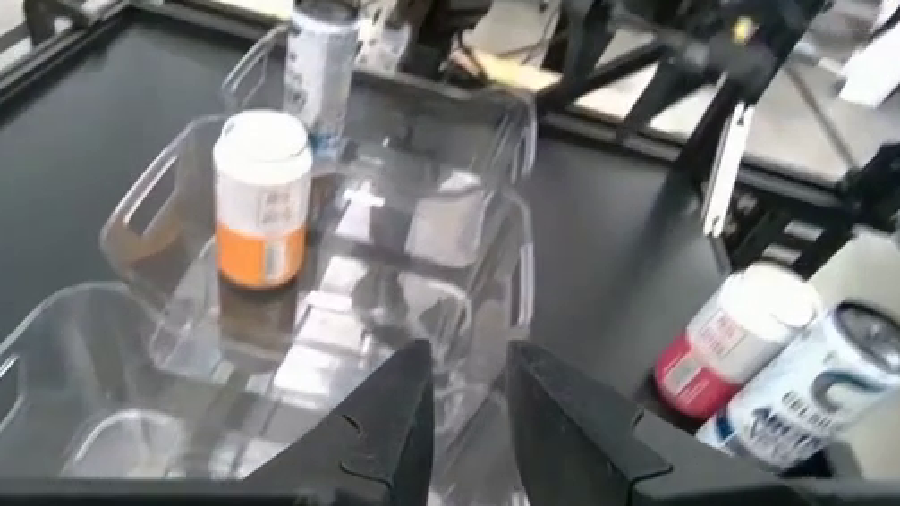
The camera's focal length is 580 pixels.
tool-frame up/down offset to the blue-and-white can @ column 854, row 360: 10.3 cm down
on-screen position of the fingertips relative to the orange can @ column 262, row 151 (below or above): below
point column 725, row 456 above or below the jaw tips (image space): below
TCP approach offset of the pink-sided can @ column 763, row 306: 25.9 cm
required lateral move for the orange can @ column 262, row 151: left
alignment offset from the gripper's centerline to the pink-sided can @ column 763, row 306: 21.9 cm to the right and 9.9 cm down
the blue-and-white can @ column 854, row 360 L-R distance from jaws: 23.5 cm to the right
